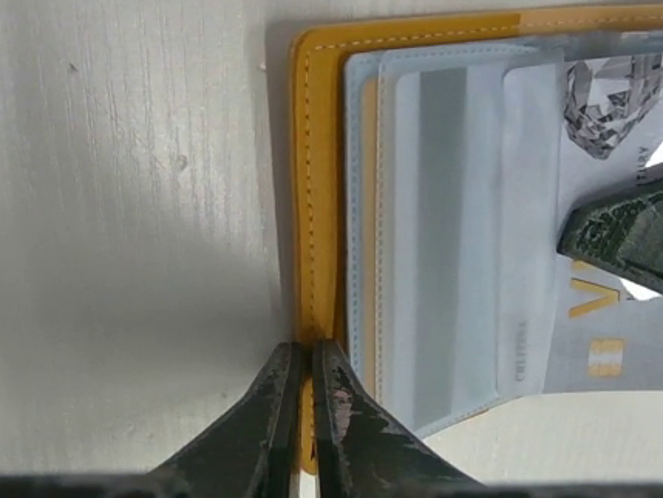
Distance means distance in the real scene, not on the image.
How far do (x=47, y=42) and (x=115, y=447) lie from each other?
0.262 feet

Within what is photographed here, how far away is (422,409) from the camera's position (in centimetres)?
16.5

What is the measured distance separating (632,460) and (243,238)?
0.579ft

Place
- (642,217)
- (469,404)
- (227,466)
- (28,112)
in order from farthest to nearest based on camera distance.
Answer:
(469,404), (642,217), (28,112), (227,466)

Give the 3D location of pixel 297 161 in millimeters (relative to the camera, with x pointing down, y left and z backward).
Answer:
(-17, 7, -132)

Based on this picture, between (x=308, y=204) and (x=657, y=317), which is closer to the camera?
(x=308, y=204)

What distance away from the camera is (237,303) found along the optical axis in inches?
5.47

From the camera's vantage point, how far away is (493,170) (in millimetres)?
153

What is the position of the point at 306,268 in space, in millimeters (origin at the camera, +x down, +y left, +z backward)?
(4, 5, -141)

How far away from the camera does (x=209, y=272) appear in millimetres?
134

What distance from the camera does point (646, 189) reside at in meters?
0.15

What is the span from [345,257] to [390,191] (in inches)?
0.66

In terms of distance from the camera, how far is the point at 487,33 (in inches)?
5.69

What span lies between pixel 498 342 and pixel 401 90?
7.2cm

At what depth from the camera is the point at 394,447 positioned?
0.280ft

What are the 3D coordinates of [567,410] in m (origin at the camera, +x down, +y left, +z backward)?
(0.050, -0.073, -0.207)

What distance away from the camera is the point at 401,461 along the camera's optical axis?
3.17 inches

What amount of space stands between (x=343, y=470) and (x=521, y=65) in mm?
105

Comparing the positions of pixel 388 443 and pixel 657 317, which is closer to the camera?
pixel 388 443

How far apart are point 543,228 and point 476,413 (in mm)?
53

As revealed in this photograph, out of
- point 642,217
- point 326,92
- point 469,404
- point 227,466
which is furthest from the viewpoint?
point 469,404

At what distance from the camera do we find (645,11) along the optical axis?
158 mm

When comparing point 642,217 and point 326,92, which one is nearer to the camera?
point 326,92
